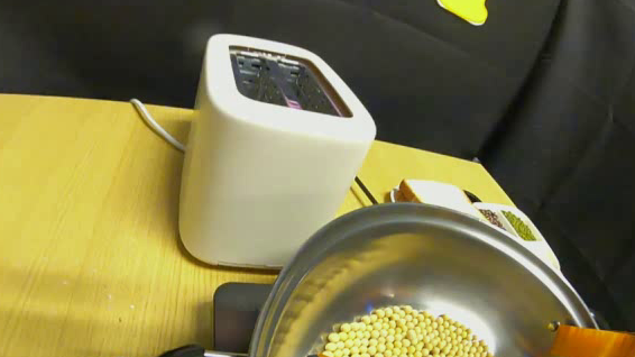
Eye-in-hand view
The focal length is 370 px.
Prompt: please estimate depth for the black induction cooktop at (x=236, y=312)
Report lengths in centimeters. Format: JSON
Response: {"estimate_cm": 20.8}

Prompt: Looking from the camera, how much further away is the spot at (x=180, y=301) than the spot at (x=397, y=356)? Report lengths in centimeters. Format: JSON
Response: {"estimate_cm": 4.0}

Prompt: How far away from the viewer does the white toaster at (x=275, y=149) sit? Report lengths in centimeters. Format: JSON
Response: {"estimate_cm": 21.7}

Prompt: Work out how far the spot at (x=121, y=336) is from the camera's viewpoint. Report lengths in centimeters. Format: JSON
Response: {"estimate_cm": 21.5}

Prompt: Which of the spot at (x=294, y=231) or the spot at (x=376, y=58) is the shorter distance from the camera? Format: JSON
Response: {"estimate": "spot at (x=294, y=231)"}

